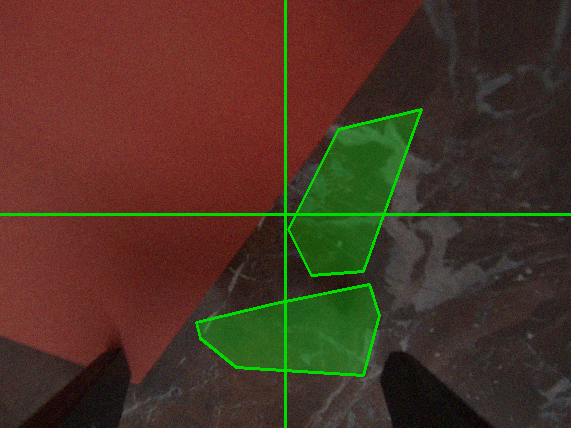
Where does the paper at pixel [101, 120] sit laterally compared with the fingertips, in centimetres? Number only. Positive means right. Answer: -3.7
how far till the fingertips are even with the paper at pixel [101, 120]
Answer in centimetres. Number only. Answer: 0.7
